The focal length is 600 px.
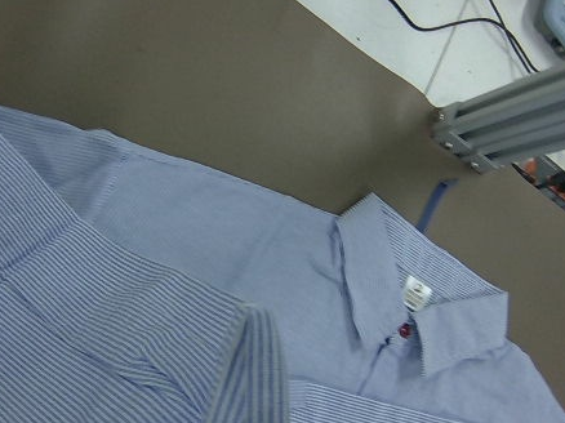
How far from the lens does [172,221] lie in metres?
0.421

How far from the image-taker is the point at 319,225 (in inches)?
18.75

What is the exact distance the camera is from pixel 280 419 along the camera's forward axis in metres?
0.167

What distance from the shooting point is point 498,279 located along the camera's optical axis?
55.8 cm

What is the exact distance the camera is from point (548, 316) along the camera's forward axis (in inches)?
22.87

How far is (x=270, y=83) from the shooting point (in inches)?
18.63

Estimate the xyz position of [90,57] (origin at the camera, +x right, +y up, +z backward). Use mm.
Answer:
(-133, 107, -410)

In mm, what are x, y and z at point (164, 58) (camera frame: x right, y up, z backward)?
(-86, 112, -435)

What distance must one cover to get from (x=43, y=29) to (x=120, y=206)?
13.1 centimetres

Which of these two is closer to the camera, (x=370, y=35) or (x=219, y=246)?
(x=219, y=246)

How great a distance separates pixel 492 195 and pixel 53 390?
0.412 meters

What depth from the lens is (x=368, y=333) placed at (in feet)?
1.563

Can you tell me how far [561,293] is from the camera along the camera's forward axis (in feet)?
1.944

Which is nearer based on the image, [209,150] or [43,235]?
[43,235]

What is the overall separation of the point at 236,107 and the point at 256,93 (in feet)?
0.069

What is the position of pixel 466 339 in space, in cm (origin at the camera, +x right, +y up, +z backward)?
(15.4, -10.8, -51.8)

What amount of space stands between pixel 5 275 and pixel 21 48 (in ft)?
0.496

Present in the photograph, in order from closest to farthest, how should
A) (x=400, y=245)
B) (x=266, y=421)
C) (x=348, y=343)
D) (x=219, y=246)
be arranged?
1. (x=266, y=421)
2. (x=219, y=246)
3. (x=348, y=343)
4. (x=400, y=245)

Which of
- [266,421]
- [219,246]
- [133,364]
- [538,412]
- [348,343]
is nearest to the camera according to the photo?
[266,421]

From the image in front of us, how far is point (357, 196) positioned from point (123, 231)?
197mm

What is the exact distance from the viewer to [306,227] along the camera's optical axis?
0.470 metres

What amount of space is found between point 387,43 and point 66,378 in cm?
49.2

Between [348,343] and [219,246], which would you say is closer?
[219,246]
